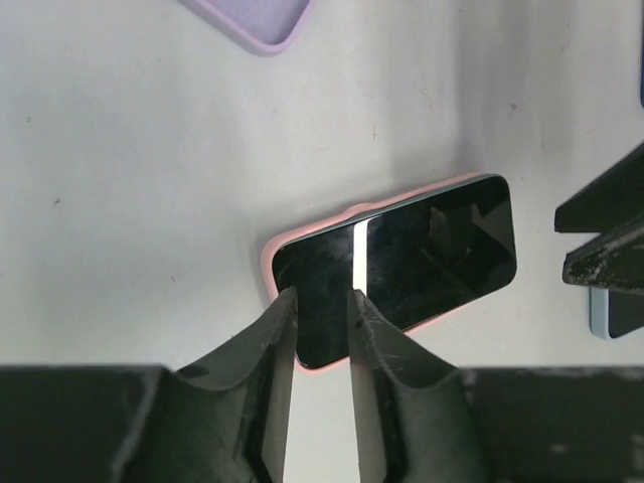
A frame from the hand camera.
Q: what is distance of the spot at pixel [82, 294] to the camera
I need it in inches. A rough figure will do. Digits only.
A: 7
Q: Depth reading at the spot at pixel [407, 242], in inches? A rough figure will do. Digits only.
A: 9
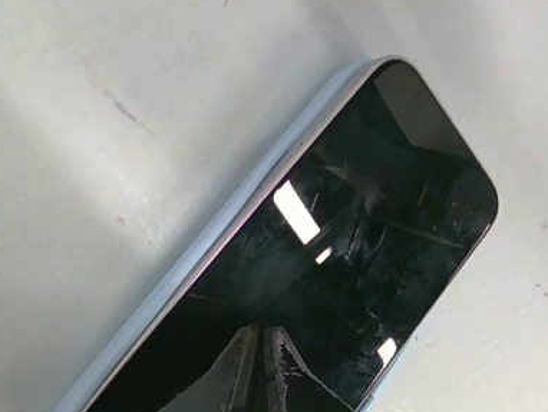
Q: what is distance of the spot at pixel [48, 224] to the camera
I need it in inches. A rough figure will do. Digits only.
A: 6
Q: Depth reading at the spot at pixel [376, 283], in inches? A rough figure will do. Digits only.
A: 7
